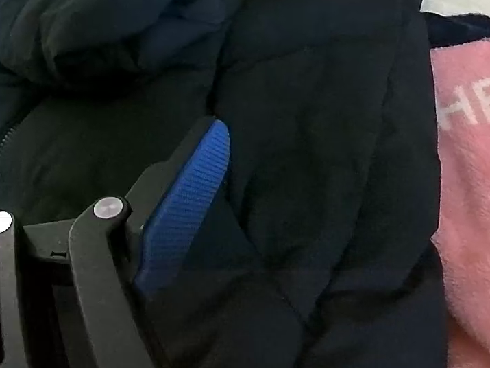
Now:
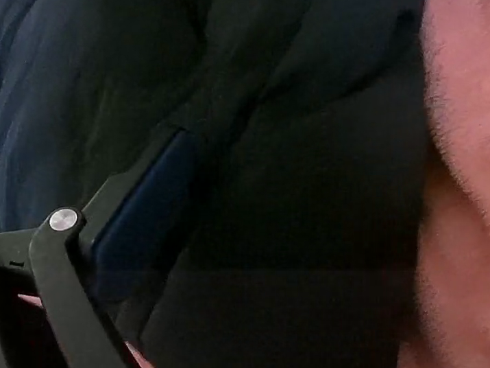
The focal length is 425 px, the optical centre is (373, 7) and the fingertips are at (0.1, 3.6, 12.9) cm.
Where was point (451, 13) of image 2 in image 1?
[448, 214]
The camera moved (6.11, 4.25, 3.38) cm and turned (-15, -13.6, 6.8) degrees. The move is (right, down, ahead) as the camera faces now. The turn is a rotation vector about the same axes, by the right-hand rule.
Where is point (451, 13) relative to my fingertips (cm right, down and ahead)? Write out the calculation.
In image 1: (448, 214)
Lens distortion: too large to triangulate
Estimated depth ≈ 15.9 cm
Right of the camera = (x - centre x) * depth / focal length = (451 - 373) * 15.9 / 425 = 2.9 cm
Down from the camera = (y - centre y) * depth / focal length = (13 - 7) * 15.9 / 425 = 0.2 cm
Offset = (right, down, depth) - fingertips = (2.9, 0.2, 15.9) - (0.1, 3.6, 12.9) = (2.8, -3.4, 3.0) cm
Between the fingers? no
